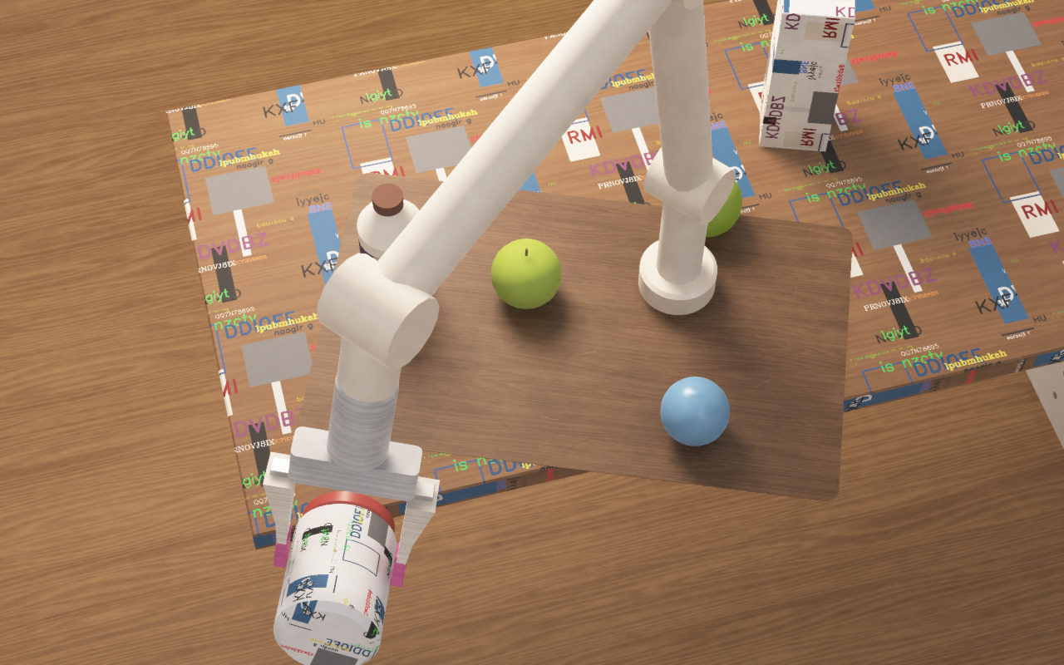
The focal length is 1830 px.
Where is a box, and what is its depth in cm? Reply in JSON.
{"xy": [805, 72], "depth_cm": 187.6}
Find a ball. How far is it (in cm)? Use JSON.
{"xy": [695, 411], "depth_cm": 172.9}
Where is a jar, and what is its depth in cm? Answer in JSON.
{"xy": [337, 581], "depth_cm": 146.1}
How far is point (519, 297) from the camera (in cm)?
182.4
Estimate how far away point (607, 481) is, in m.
2.676
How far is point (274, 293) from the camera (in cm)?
187.5
